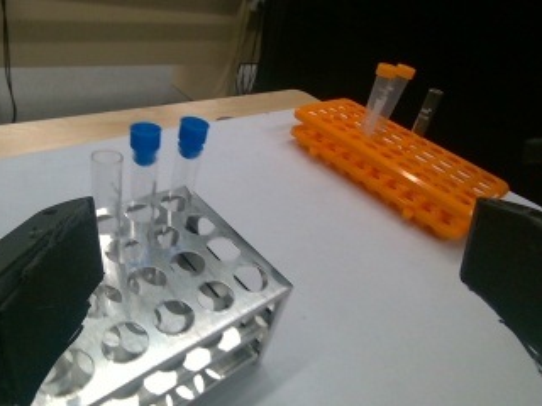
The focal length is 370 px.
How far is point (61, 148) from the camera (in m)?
0.38
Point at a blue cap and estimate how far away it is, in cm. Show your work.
Pixel: (146, 131)
Opposite edges: (145, 122), (145, 164)
Size in pixels = 164 - 122 = 42 px
Physical size ≈ 2.2 cm
Depth = focal length × physical size / size in pixels = 370 × 2.2 / 42 = 19.4 cm
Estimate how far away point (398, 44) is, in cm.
118.3
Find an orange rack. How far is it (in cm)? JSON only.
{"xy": [417, 176], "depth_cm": 38.6}
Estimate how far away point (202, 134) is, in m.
0.20
